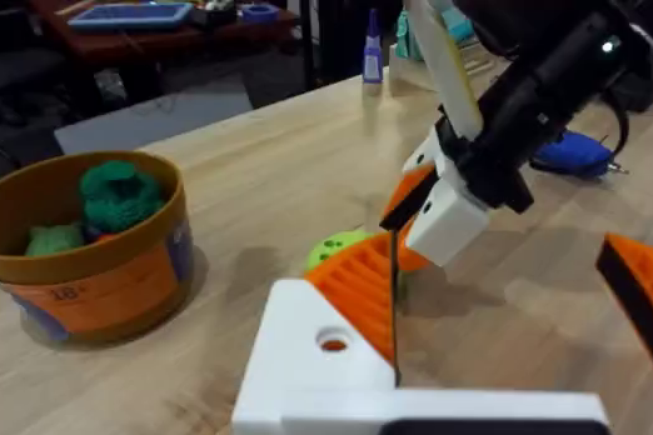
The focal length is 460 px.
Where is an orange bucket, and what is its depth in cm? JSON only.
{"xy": [98, 291], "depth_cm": 30.5}
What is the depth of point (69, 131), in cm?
132.2
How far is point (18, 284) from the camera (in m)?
0.287
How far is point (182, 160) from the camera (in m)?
0.569
